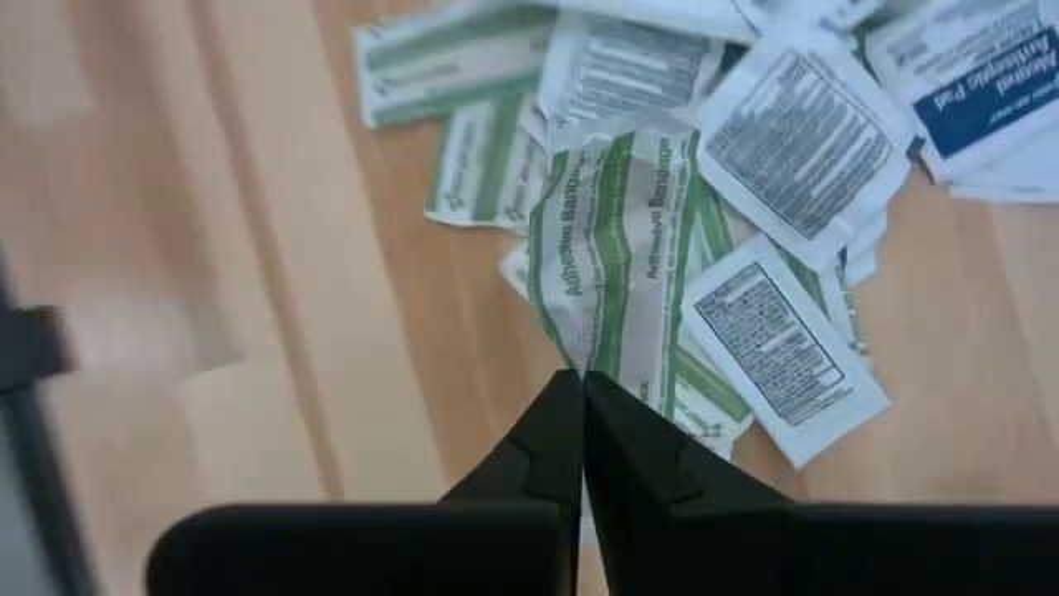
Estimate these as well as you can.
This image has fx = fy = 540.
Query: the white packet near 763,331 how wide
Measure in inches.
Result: 1.2
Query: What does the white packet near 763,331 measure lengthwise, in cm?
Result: 6.2
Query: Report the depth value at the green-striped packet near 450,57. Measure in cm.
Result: 16.6
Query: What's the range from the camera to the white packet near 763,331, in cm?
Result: 15.5
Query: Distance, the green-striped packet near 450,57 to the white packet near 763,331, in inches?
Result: 4.9
